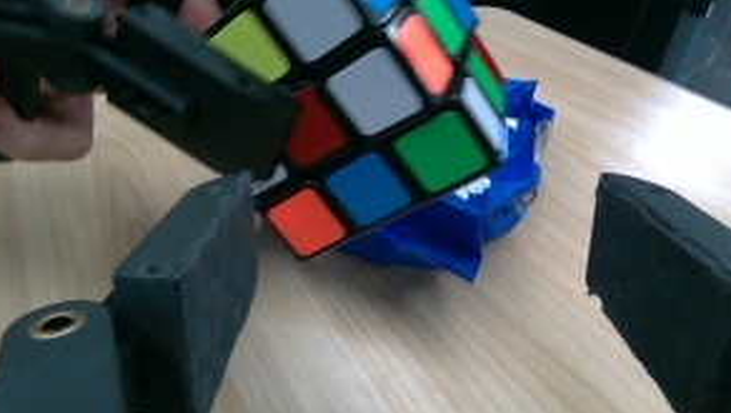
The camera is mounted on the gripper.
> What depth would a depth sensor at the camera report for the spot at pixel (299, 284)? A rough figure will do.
Roughly 0.24 m from the viewpoint.
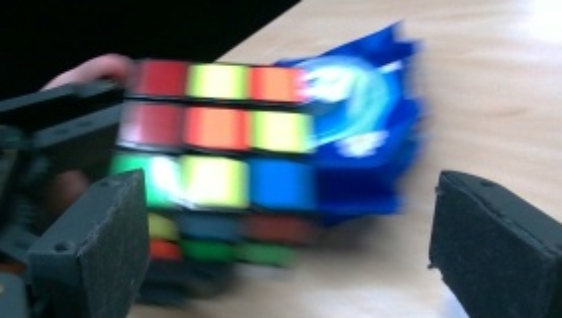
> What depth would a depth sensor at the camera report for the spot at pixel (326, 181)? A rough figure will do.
Roughly 0.23 m from the viewpoint.
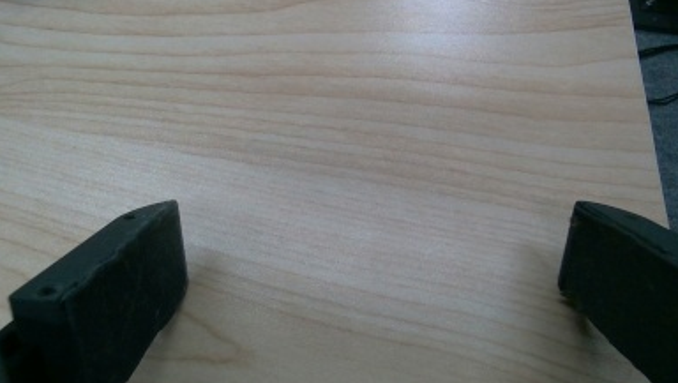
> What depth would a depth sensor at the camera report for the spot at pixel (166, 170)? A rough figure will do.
Roughly 0.11 m from the viewpoint.
